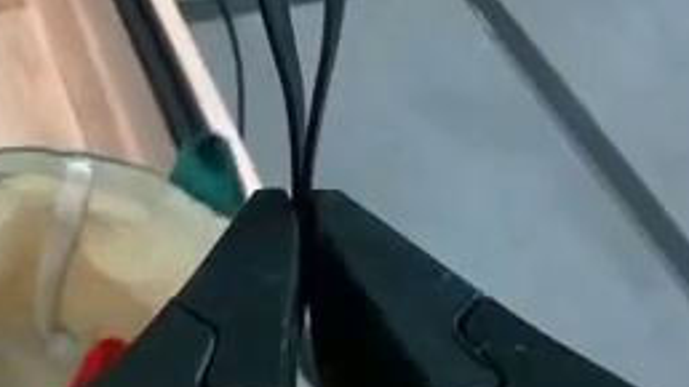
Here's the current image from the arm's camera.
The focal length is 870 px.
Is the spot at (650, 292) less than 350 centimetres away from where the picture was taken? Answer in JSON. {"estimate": true}
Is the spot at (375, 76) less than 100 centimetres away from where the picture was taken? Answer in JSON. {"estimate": false}
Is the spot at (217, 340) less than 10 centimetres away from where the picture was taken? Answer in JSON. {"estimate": true}
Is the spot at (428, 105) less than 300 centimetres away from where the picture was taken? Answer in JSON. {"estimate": true}
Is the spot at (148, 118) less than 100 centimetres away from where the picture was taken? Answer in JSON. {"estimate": true}
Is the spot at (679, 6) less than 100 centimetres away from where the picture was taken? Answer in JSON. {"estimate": false}
